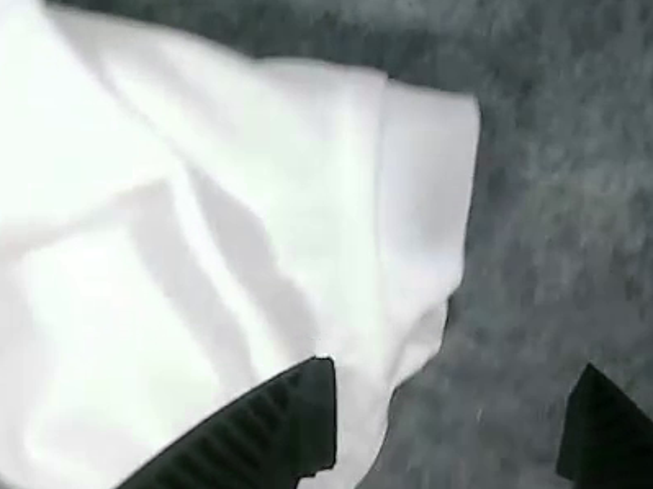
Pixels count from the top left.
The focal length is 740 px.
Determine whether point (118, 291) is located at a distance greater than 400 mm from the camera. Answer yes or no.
No
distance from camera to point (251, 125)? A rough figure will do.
154 mm or so.
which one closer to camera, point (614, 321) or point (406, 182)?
Point (406, 182) sits closer.
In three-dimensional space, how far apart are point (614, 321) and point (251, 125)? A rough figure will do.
Roughly 100 mm.
